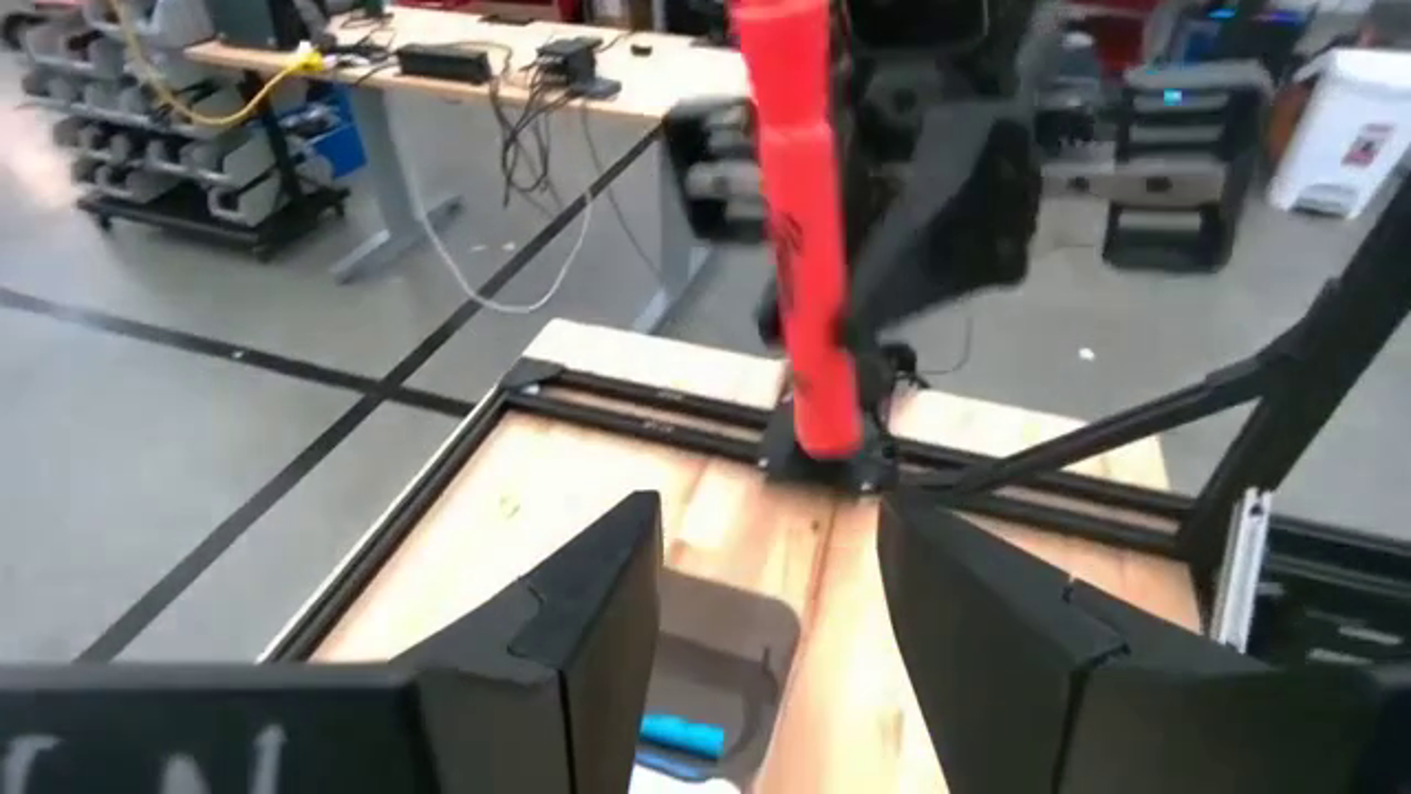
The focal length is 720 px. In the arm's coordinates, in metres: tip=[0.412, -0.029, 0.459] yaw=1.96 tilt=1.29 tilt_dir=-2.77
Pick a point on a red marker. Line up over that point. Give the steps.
Red marker: at (799, 243)
Where the gripper would land: below the image
Gap right in the image ~ 0.010 m
Gap up in the image ~ 0.082 m
Image right, in the arm's axes = (cos(yaw), sin(yaw)) = (cos(1.96), sin(1.96)) = (-0.379, 0.925)
Image up, in the arm's axes = (-sin(yaw), cos(yaw)) = (-0.925, -0.379)
Move = gap right * image right + gap up * image up = 0.010 * (-0.379, 0.925) + 0.082 * (-0.925, -0.379) = (-0.080, -0.022) m
Goal = tip + move = (0.412, -0.029) + (-0.080, -0.022) = (0.332, -0.051) m
Distance to move = sqrt((-0.080)**2 + (-0.022)**2) = 0.083 m
Already lined up (within 0.02 m)? 0.083 >= 0.02, so no
